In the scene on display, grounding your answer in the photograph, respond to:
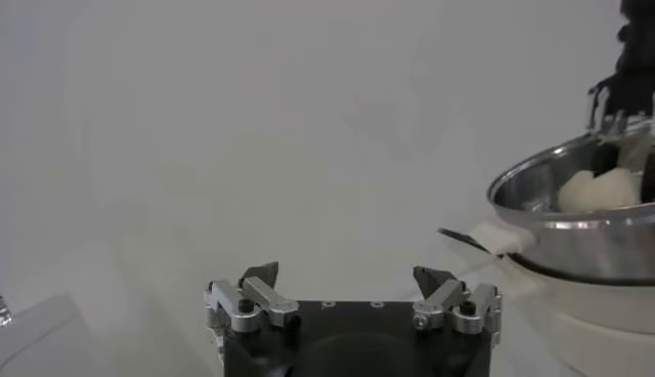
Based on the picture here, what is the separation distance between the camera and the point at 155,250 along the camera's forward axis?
718 millimetres

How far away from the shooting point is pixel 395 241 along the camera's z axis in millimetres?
697

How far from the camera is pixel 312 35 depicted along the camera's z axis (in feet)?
2.085

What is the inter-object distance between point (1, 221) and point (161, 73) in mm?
481

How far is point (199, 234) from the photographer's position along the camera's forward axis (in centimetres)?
70.8

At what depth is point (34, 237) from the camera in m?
0.720

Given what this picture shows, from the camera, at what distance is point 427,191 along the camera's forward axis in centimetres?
67.7

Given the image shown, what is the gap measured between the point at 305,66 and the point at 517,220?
462 mm

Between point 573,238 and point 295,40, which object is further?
point 295,40

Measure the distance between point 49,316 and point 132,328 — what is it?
21.9 cm

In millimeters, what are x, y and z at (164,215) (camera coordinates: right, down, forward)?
(-346, 54, 704)

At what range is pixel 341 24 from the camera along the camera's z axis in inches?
24.79

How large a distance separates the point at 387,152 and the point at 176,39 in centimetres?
46.5

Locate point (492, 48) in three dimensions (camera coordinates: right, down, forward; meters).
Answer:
(0.309, -0.266, 0.630)

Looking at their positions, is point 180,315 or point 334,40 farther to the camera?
point 180,315

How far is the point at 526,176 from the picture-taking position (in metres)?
0.498

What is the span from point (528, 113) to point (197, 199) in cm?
68.5

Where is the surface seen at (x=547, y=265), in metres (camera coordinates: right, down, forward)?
(0.233, 0.081, 0.357)

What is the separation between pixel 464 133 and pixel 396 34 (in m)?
0.230

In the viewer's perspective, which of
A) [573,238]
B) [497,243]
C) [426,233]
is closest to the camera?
[573,238]

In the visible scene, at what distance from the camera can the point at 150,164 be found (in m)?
0.687

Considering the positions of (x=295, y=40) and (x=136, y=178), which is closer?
(x=295, y=40)

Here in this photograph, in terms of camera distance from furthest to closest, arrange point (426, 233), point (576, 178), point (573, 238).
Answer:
point (426, 233), point (576, 178), point (573, 238)
